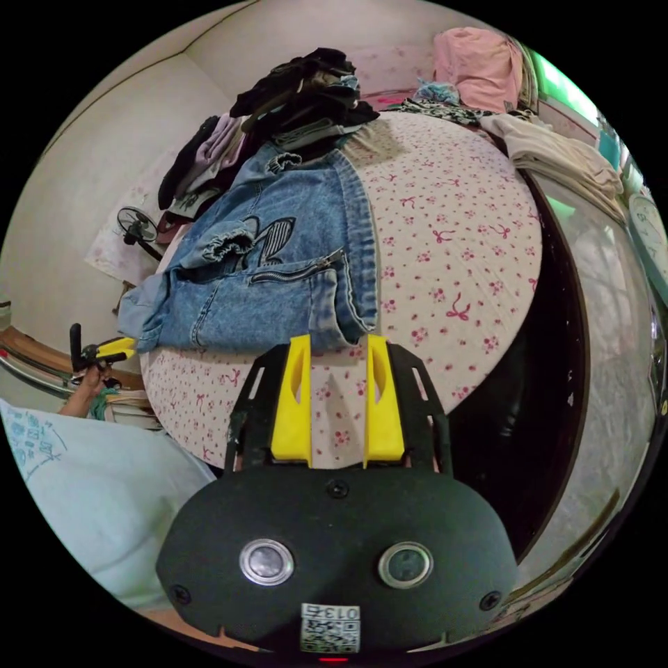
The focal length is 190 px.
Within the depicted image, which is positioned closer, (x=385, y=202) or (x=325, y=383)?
(x=325, y=383)

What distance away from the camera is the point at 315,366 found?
240 millimetres

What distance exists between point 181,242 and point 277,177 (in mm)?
424

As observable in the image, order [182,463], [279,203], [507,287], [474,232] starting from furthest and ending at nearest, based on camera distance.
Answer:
1. [279,203]
2. [182,463]
3. [474,232]
4. [507,287]

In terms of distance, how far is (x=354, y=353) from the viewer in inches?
8.91

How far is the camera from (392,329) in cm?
21.7

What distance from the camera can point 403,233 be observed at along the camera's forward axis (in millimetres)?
249

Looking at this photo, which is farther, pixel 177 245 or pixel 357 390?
pixel 177 245

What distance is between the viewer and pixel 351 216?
27.5 centimetres

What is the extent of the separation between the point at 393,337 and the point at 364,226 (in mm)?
168

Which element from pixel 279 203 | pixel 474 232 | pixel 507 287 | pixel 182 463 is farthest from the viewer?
pixel 279 203

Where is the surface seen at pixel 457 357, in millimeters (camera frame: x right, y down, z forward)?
(130, 19, 183)

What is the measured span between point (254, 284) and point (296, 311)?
107 millimetres

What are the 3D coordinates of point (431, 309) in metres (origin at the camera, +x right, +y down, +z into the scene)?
(0.111, -0.035, 0.208)

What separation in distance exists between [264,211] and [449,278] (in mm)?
413

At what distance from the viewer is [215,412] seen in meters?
0.279

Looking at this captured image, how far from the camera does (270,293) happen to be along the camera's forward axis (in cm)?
28.6

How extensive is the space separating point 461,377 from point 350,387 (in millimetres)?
123

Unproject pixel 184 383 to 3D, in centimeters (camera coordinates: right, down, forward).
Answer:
(-32.2, 9.3, 33.6)

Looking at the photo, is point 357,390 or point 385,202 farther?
point 385,202

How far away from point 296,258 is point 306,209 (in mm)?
119

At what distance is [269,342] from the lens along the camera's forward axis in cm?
25.8

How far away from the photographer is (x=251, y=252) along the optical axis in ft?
1.138
